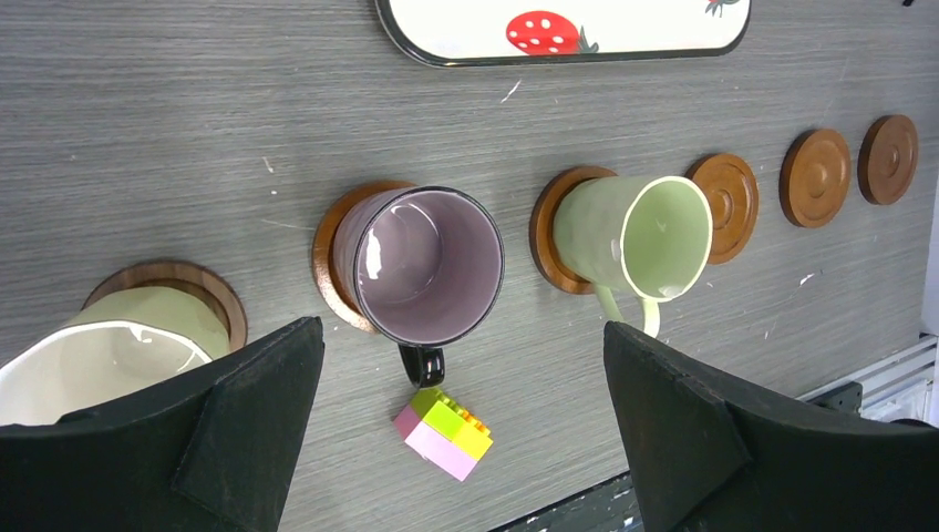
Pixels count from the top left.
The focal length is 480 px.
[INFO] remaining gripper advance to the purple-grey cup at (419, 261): 15 cm
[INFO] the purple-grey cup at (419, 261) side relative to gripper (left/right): Left
